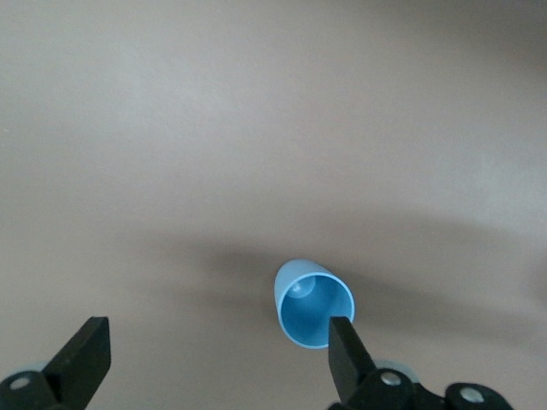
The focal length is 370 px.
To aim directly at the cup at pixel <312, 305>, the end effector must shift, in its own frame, down.
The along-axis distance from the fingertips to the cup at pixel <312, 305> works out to 0.280 m.
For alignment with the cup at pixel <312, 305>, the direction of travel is right.
